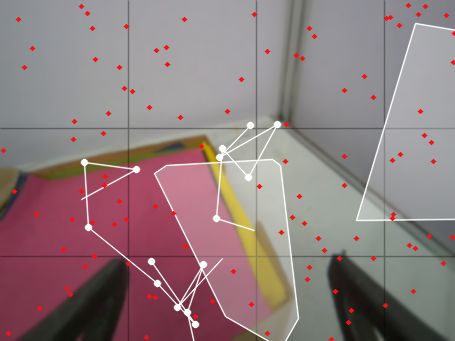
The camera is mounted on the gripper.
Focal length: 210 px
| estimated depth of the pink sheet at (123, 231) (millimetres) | 179 |
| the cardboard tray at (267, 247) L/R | right |
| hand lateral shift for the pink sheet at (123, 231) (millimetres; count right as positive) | -87 |
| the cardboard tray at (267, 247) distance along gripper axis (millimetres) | 53 |
